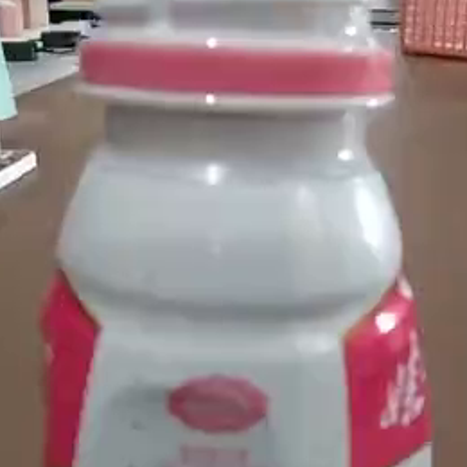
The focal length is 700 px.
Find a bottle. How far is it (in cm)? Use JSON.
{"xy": [237, 422], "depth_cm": 7.7}
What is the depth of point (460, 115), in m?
0.921
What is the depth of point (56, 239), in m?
0.516
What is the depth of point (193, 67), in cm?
7.4
